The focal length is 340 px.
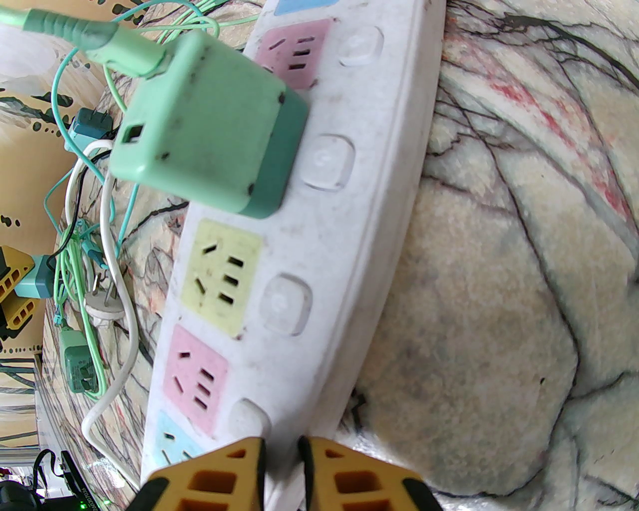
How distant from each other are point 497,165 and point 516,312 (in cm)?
4.6

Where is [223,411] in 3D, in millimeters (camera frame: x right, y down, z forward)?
(-22, 52, 104)

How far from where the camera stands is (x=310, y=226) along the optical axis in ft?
0.298

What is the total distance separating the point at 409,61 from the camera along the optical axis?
7.8 centimetres

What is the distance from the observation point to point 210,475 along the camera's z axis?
0.220ft

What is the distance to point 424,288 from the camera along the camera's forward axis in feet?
0.326

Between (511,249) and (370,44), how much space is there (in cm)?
7.6

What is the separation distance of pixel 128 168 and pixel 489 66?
0.400 feet

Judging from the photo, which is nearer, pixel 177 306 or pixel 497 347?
pixel 497 347

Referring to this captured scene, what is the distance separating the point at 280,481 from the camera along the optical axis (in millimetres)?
88

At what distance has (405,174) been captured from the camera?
0.284 ft

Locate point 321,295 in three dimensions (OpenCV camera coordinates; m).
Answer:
(0.009, 0.010, 0.087)

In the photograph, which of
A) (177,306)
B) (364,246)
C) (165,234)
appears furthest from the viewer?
(165,234)

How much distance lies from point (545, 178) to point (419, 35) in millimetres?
59

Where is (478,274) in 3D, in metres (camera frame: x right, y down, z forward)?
(0.058, 0.005, 0.089)

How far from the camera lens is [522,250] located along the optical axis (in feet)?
0.266

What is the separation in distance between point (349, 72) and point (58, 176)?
0.483 meters

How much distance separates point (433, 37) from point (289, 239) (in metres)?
0.085

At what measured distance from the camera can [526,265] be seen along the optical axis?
0.263ft

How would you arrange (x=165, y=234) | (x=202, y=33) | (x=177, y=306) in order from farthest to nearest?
(x=165, y=234) → (x=177, y=306) → (x=202, y=33)

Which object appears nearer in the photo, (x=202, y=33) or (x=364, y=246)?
(x=202, y=33)

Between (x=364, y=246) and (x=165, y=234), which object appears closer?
(x=364, y=246)

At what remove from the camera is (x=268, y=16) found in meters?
0.114
